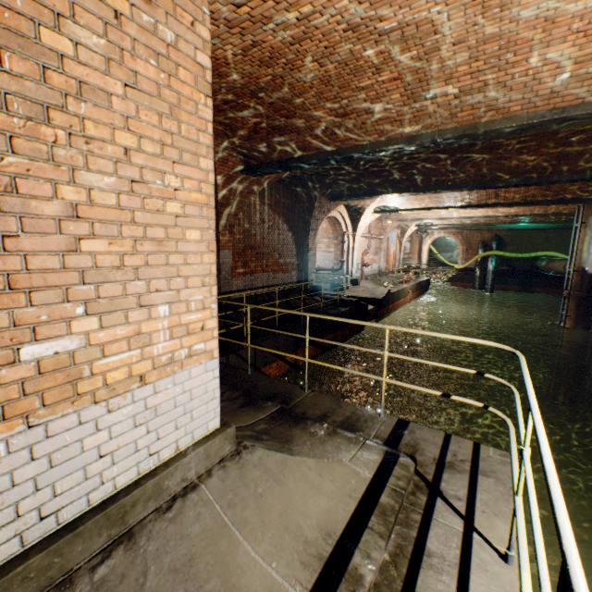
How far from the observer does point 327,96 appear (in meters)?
4.75

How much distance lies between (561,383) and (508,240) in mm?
19039

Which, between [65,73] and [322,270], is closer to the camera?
[65,73]

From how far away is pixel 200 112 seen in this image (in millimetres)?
2217

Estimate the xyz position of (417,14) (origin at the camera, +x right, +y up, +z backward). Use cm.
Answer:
(128, 296, -311)

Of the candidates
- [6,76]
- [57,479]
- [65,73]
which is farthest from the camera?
[57,479]

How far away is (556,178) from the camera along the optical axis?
26.7 ft

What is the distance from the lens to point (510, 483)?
3008 millimetres

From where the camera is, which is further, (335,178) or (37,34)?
(335,178)

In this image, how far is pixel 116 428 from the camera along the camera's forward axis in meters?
1.93

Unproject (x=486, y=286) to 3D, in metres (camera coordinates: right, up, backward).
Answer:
(16.78, 0.86, -26.12)

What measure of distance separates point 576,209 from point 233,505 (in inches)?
753

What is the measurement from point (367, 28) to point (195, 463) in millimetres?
4730

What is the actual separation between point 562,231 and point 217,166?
107 ft

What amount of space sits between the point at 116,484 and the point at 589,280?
18678 millimetres

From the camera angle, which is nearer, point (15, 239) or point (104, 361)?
point (15, 239)

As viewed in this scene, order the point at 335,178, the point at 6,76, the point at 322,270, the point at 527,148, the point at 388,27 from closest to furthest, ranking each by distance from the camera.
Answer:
the point at 6,76 < the point at 388,27 < the point at 527,148 < the point at 335,178 < the point at 322,270

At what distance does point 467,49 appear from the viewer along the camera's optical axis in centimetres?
360

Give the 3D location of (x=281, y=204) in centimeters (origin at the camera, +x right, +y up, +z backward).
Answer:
(-55, 347, -1127)

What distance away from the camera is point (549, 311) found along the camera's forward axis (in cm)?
2609

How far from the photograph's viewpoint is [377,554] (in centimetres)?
217

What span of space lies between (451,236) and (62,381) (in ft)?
116

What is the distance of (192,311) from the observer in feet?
7.67
